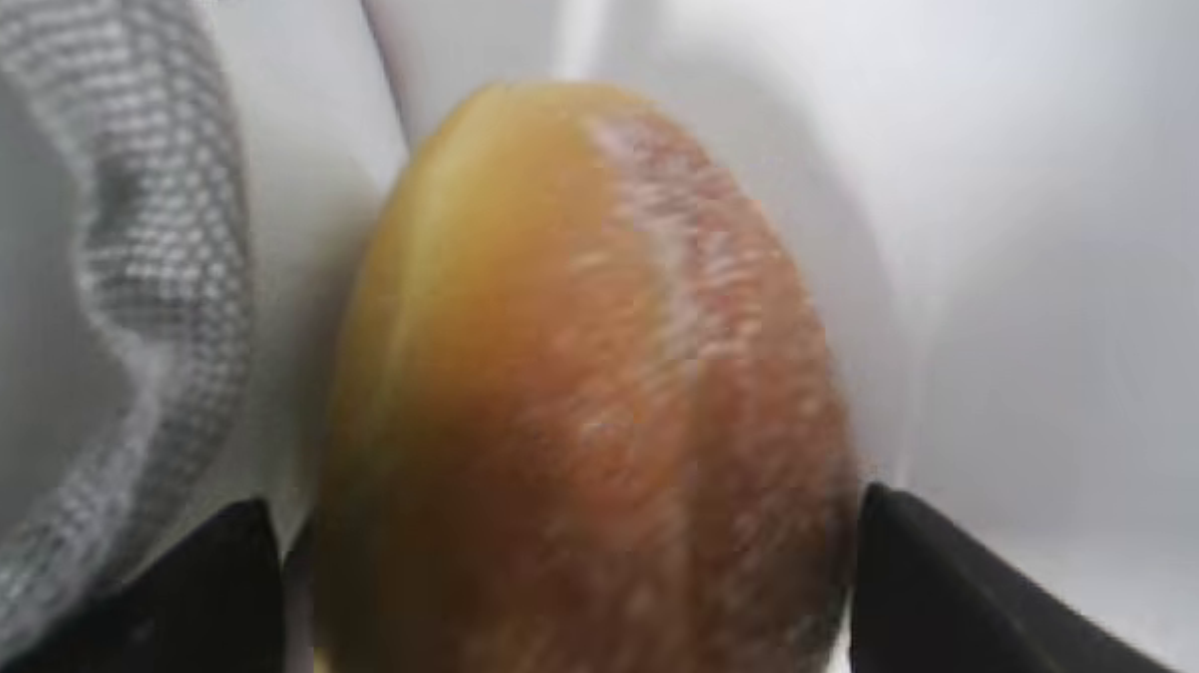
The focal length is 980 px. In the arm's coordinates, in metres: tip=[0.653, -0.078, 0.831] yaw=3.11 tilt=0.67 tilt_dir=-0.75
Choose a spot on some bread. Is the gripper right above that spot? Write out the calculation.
Bread: at (590, 512)
Going straight down, the gripper lands at: (564, 560)
Offset right in the image ≈ 0.015 m
Offset up in the image ≈ 0.009 m
Image right, in the arm's axes = (cos(yaw), sin(yaw)) = (cos(3.11), sin(3.11)) = (-1.000, 0.032)
Image up, in the arm's axes = (-sin(yaw), cos(yaw)) = (-0.032, -1.000)
Move = offset right · image right + offset up · image up = 0.015 · (-1.000, 0.032) + 0.009 · (-0.032, -1.000) = (-0.015, -0.009) m
New position = tip + move = (0.653, -0.078) + (-0.015, -0.009) = (0.638, -0.087) m
Length of the move = √((-0.015)² + (-0.009)²) = 0.017 m
Lined up (within 0.02 m)? 0.017 < 0.02, so yes
